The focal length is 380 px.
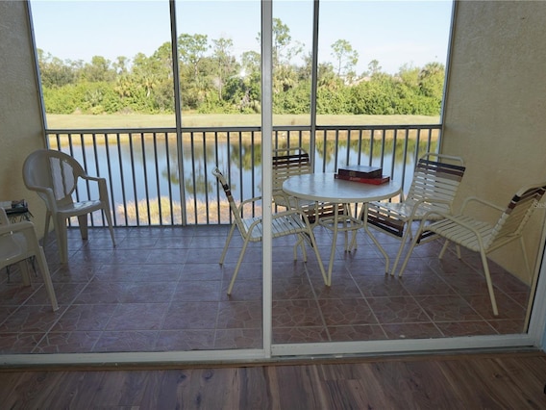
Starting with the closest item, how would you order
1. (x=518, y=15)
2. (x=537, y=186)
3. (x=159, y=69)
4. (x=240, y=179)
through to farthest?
(x=537, y=186) < (x=518, y=15) < (x=159, y=69) < (x=240, y=179)

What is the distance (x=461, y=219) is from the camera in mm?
2634

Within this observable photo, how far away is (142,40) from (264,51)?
255 centimetres

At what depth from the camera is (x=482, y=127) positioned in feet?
10.5

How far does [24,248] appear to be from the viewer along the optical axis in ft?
7.31

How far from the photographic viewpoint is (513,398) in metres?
1.68

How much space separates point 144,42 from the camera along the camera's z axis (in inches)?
138

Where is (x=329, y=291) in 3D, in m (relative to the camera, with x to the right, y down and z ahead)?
(0.37, 0.58, 2.56)

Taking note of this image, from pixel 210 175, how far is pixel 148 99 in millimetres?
985

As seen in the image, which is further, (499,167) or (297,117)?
(297,117)

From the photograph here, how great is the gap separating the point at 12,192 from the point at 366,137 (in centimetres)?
332

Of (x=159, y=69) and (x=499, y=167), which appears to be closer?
(x=499, y=167)

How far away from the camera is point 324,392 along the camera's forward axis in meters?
1.69

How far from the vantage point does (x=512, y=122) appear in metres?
2.81

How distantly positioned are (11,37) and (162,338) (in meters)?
2.81

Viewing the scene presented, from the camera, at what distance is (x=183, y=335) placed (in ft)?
6.77

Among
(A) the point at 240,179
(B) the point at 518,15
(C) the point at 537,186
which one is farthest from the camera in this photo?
(A) the point at 240,179

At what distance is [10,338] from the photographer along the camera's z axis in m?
2.02

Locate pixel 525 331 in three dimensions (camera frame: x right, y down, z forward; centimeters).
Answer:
(132, 66, 204)

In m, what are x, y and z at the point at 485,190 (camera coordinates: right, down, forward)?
(1.73, -0.12, 3.15)

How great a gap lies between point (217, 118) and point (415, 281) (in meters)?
2.34

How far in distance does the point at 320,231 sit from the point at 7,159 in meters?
2.78

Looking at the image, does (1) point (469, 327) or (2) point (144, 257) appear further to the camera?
(2) point (144, 257)
